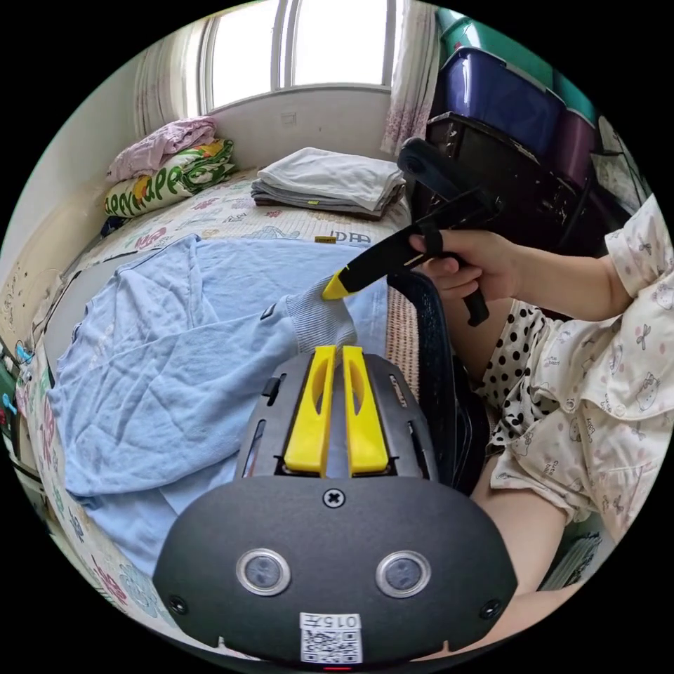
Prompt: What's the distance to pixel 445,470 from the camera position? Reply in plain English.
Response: The depth of pixel 445,470 is 25.4cm.

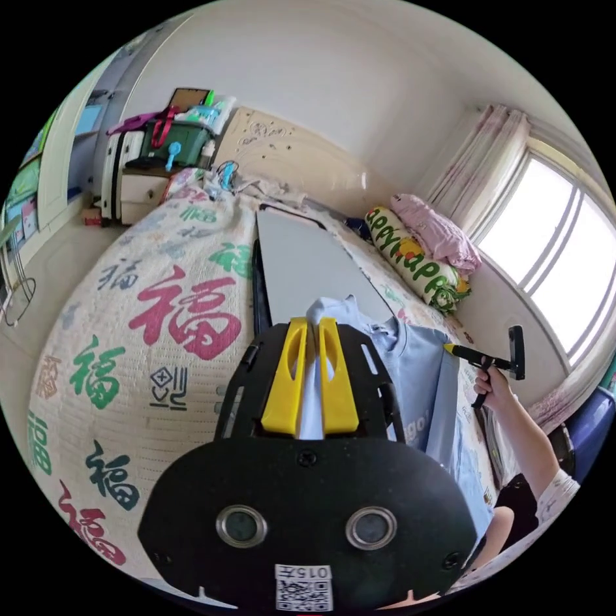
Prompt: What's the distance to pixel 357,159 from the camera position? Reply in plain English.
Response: The depth of pixel 357,159 is 207.2cm.

